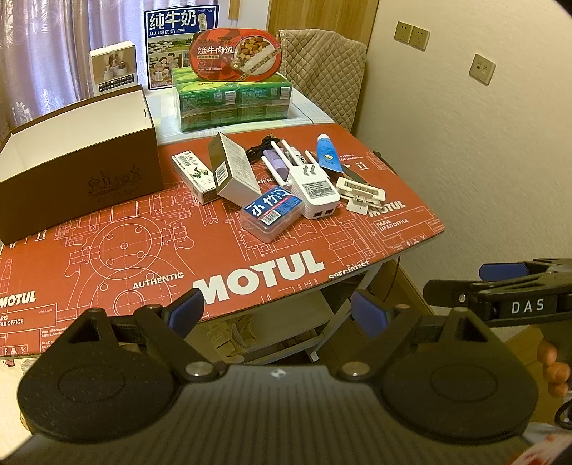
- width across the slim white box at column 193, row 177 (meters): 0.04
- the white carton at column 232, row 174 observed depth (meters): 0.36
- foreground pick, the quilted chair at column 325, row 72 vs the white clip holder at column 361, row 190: white clip holder
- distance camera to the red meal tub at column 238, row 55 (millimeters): 513
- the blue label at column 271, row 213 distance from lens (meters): 0.37
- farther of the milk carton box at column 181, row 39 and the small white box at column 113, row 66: milk carton box
